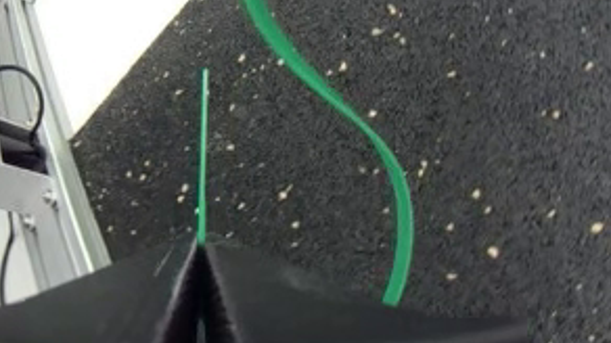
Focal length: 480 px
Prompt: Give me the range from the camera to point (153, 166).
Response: 37.1 cm

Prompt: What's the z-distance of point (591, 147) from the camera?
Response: 22.3 cm

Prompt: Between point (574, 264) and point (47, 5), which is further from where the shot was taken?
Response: Point (47, 5)

